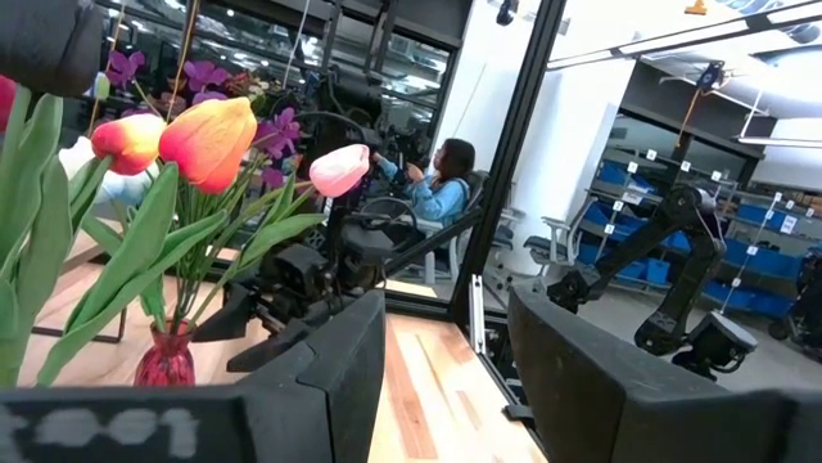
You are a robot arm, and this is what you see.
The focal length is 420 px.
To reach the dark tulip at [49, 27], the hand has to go left.
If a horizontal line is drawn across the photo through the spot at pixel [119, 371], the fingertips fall above it.
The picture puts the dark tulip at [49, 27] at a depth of 158 millimetres.
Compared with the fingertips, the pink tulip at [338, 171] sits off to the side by 68 millimetres to the left.
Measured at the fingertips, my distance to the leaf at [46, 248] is 202 millimetres.
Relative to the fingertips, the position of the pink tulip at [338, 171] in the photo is higher.
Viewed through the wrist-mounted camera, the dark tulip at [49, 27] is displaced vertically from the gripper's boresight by 76 millimetres up.
